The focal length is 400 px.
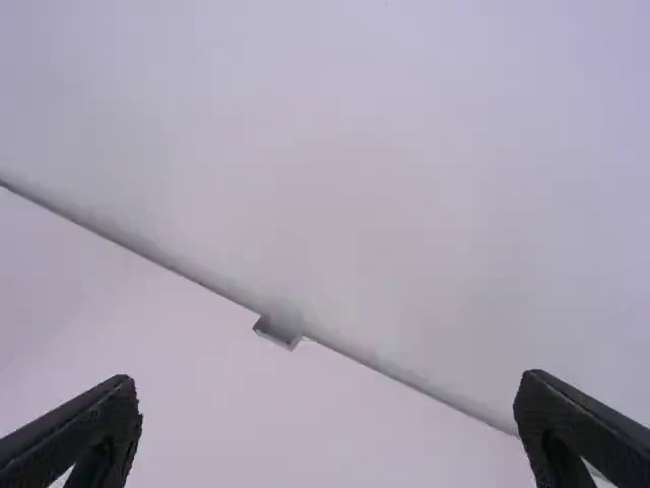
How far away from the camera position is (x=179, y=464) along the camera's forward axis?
1.308ft

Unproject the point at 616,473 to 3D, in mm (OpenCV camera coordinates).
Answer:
(47, 36, 63)

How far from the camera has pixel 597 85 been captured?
0.972ft

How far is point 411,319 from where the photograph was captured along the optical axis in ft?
1.602

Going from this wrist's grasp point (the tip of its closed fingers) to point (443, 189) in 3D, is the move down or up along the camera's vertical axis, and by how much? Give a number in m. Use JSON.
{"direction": "up", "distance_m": 0.092}

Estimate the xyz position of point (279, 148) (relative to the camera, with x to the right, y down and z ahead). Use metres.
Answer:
(-0.051, -0.110, 0.441)

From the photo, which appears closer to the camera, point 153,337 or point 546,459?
point 546,459

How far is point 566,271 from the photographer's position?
37.9 centimetres

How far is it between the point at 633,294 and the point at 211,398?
0.446m

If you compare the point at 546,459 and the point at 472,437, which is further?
the point at 472,437

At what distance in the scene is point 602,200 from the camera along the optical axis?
1.098 feet

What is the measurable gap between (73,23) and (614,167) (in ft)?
1.931

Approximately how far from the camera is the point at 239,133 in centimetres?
45.3

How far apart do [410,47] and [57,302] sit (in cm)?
51.8

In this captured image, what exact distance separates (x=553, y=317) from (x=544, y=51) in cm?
25.7

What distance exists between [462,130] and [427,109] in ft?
0.121

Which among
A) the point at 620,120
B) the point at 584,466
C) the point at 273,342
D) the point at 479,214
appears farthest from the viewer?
the point at 273,342

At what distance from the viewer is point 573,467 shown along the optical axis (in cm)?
8.0

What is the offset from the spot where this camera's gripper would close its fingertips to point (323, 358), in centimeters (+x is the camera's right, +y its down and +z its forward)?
(-0.4, 11.1, 43.7)

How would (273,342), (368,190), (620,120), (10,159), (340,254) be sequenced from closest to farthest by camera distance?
1. (620,120)
2. (368,190)
3. (340,254)
4. (273,342)
5. (10,159)

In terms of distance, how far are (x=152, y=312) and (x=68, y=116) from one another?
0.988ft

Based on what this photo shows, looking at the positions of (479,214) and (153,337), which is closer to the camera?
(479,214)

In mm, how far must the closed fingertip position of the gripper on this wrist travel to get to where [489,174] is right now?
322

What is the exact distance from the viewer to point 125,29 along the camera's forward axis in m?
0.443

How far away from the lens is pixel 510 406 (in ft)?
1.623

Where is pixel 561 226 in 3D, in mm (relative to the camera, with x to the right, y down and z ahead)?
(213, -20, 359)

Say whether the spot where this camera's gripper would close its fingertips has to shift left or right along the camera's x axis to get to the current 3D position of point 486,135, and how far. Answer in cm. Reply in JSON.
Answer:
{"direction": "right", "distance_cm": 14.0}
